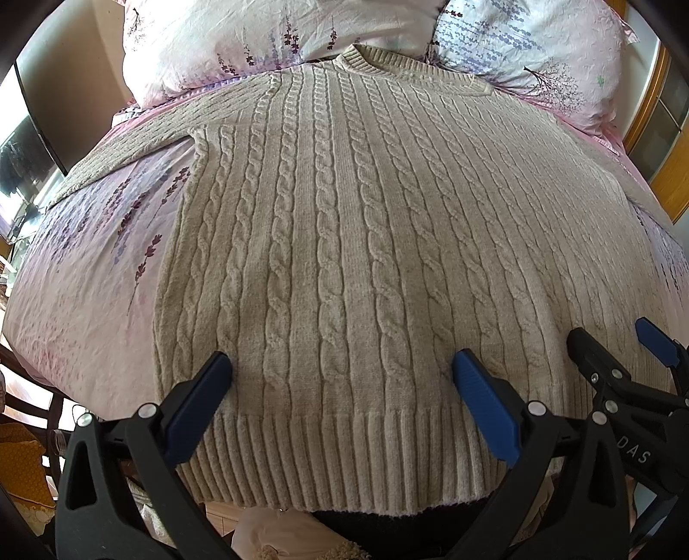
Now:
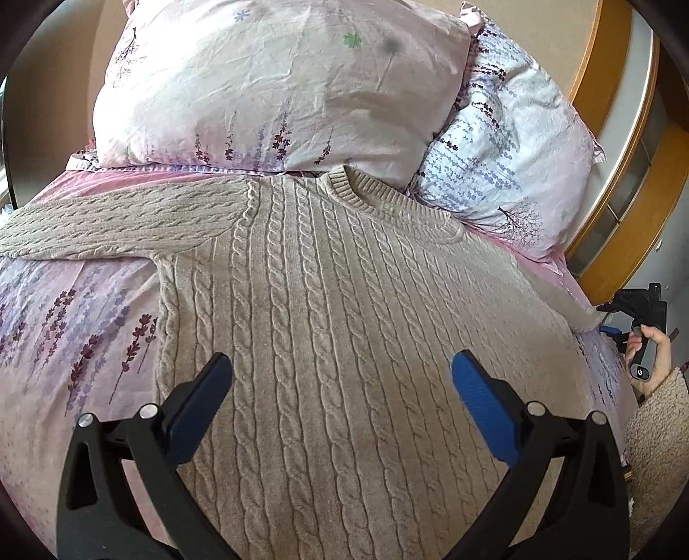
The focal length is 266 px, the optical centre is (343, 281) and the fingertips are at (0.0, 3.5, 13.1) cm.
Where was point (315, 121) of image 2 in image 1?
[315, 15]
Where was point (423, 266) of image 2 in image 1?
[440, 106]
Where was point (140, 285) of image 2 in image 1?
[182, 153]
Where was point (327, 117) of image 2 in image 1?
[324, 10]
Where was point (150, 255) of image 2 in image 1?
[188, 130]
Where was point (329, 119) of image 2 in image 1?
[326, 11]
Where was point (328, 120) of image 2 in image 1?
[326, 12]
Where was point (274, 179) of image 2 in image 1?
[294, 68]
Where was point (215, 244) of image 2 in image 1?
[241, 113]
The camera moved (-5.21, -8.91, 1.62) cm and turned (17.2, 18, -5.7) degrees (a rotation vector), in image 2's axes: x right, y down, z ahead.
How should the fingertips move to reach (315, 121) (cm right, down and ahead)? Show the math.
Match in image 1: (315, 15)
Lens distortion: too large to triangulate
Depth by eye ≈ 27.2 cm
Right of the camera ≈ -3.2 cm
Down from the camera ≈ -18.9 cm
From the fingertips = (right, down, depth) − fingertips = (-3.2, -18.9, 27.2) − (0.0, 3.5, 13.1) = (-3.2, -22.4, 14.1) cm
Would closing now pinch that exact spot? no
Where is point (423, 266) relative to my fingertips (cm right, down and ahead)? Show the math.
Match in image 1: (440, 106)
Lens distortion: too large to triangulate
Depth by eye ≈ 28.7 cm
Right of the camera ≈ 9.0 cm
Down from the camera ≈ -1.7 cm
From the fingertips = (right, down, depth) − fingertips = (9.0, -1.7, 28.7) − (0.0, 3.5, 13.1) = (9.0, -5.2, 15.6) cm
Would closing now pinch that exact spot? no
